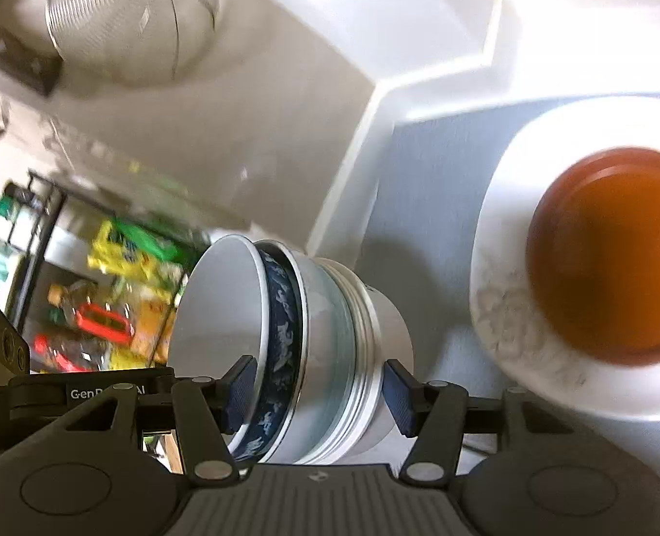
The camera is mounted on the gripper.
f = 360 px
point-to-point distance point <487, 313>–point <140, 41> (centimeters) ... 31.7
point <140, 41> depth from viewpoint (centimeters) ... 20.6
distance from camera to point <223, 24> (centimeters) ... 26.9
